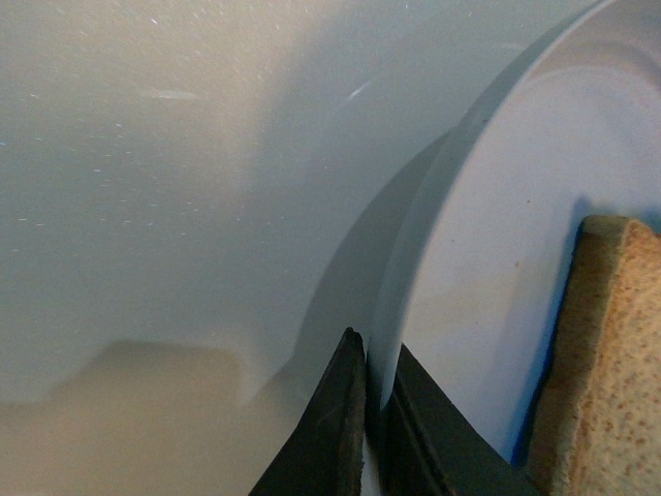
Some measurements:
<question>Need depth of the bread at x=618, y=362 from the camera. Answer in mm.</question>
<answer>Approximately 127 mm</answer>
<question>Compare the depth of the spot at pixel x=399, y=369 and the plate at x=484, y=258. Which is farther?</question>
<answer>The plate at x=484, y=258</answer>
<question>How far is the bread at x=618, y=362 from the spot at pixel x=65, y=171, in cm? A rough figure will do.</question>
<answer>Approximately 16 cm</answer>
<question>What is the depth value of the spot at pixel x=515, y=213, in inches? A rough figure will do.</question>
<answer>Approximately 5 in</answer>
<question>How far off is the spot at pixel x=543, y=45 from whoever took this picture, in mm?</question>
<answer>Approximately 80 mm</answer>
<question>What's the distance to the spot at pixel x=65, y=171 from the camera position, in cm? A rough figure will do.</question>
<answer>Approximately 10 cm</answer>
